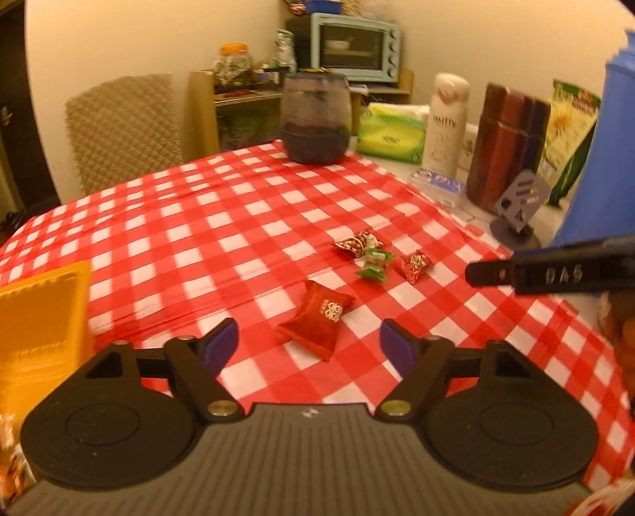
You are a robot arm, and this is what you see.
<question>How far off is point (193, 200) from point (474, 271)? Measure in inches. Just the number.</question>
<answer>14.4</answer>
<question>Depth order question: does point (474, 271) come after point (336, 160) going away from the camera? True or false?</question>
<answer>False</answer>
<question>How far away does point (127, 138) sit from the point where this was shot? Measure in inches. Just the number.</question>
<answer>34.0</answer>
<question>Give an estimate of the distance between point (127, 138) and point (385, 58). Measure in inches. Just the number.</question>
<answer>43.8</answer>
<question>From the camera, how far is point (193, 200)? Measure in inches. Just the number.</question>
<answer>15.7</answer>
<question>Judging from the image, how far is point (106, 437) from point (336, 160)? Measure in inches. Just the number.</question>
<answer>20.3</answer>
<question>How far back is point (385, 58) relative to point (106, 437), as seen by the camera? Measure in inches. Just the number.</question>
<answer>41.0</answer>
